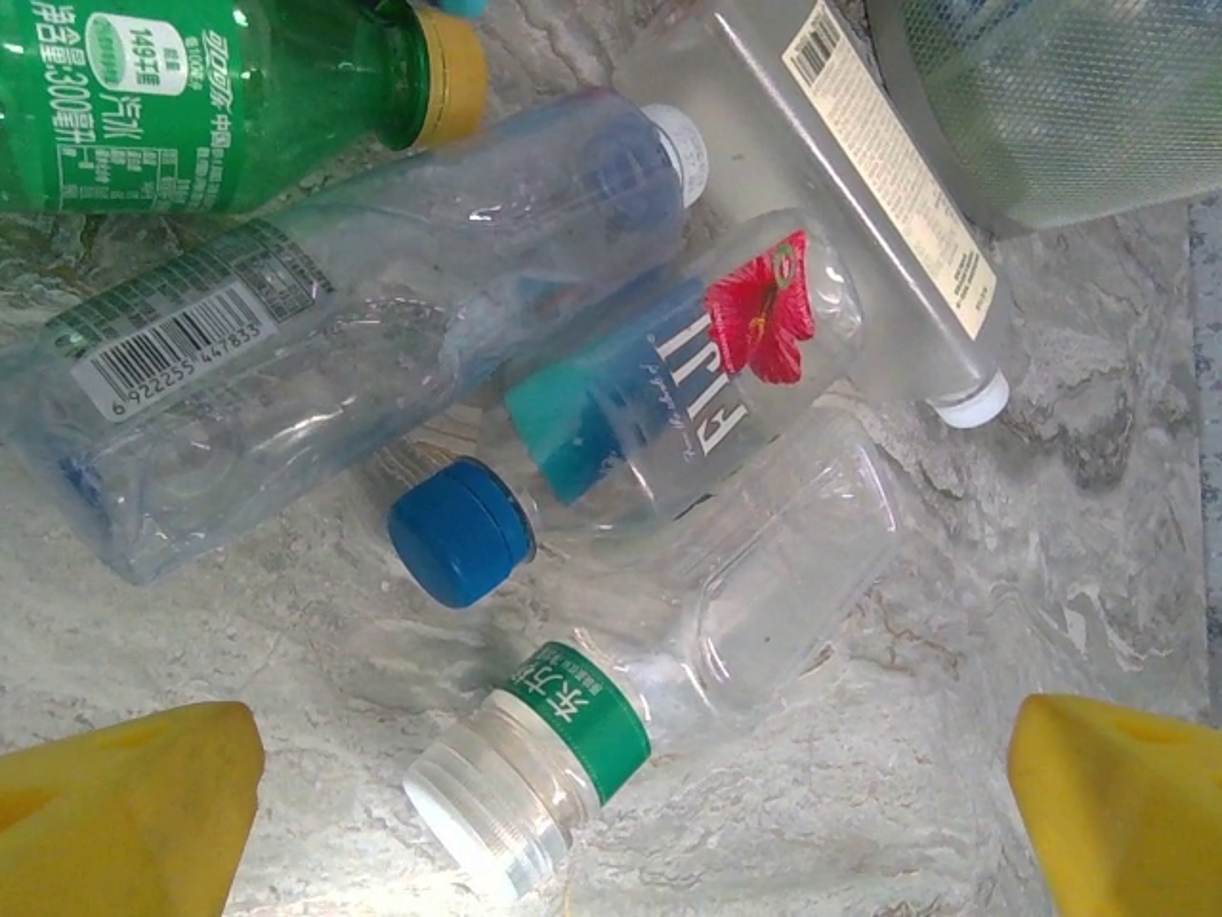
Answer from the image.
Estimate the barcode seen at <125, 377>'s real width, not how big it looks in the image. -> 11 mm
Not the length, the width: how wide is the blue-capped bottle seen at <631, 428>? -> 52 mm
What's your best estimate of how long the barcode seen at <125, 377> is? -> 31 mm
